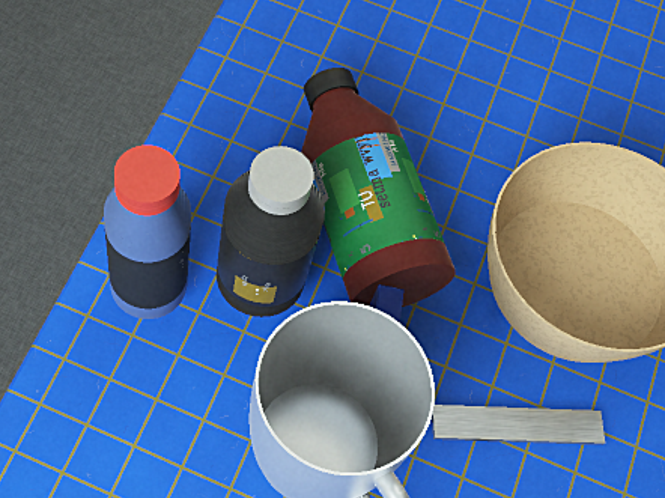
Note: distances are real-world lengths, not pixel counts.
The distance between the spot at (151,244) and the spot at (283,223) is 0.064 m.
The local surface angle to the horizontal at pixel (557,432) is 1 degree.
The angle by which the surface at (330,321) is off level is 89 degrees.
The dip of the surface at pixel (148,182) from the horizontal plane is 0 degrees.
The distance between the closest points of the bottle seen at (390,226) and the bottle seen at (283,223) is 0.012 m.
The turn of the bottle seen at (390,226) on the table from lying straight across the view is 72 degrees.
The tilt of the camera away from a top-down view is 27 degrees.
